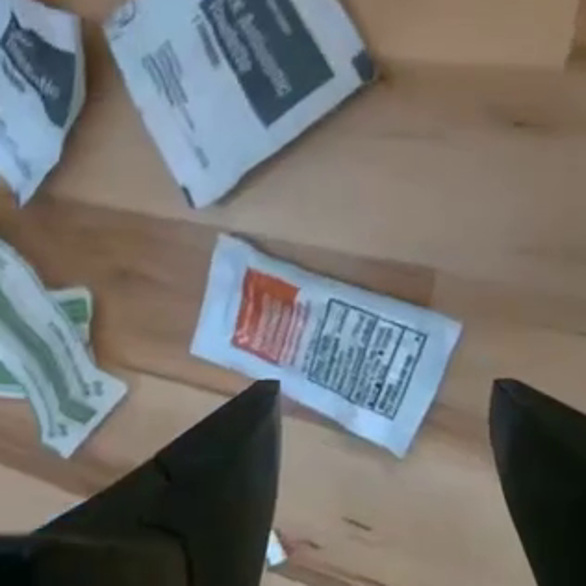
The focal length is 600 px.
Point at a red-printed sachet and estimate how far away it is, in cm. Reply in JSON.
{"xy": [325, 342], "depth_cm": 14.1}
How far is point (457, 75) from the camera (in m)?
0.127
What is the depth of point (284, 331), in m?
0.146
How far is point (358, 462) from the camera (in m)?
0.146
